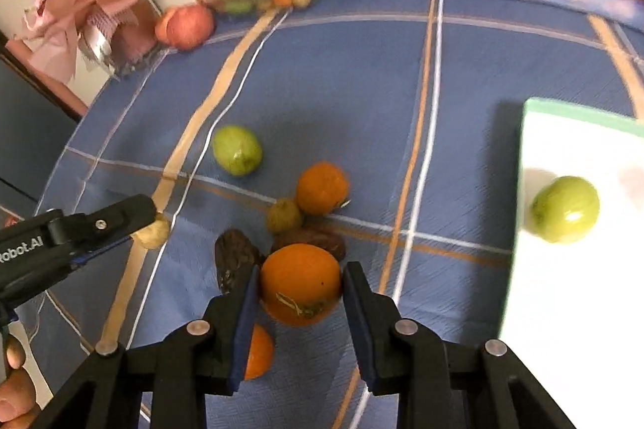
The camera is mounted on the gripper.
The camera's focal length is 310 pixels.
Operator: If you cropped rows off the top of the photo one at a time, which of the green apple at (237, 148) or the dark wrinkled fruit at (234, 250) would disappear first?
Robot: the green apple
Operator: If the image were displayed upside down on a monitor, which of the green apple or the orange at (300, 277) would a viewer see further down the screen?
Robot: the green apple
